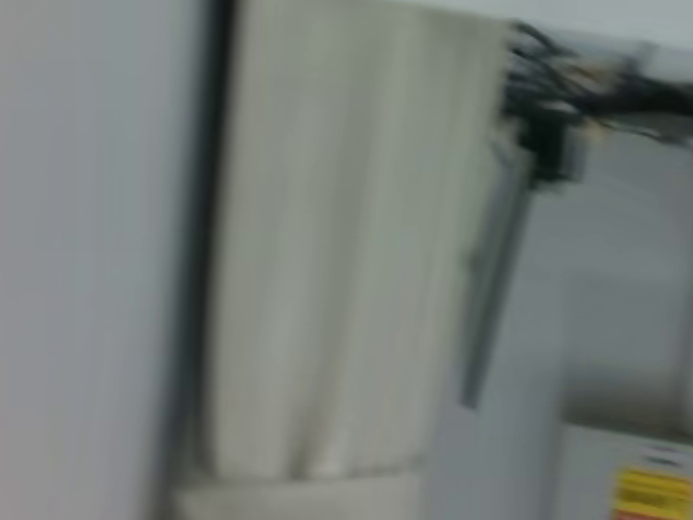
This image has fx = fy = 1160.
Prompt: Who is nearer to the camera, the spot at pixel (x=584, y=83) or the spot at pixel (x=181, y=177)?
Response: spot at pixel (x=181, y=177)

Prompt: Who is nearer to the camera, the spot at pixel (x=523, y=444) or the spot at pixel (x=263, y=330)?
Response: spot at pixel (x=263, y=330)

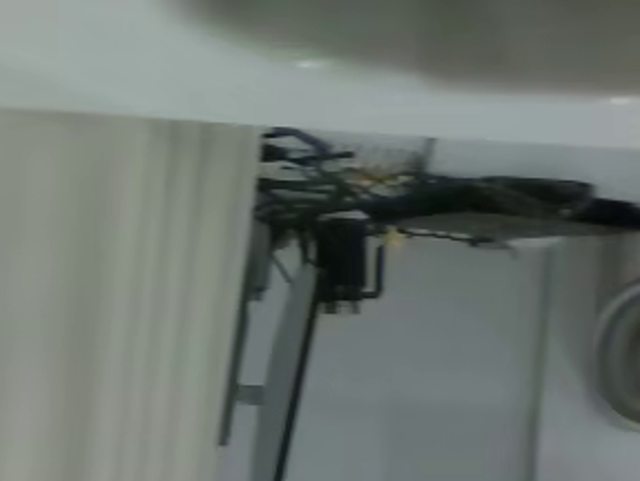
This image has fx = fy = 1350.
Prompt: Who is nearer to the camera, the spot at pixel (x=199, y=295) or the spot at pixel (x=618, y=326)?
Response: spot at pixel (x=199, y=295)

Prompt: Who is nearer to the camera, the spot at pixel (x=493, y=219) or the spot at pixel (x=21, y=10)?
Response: spot at pixel (x=21, y=10)

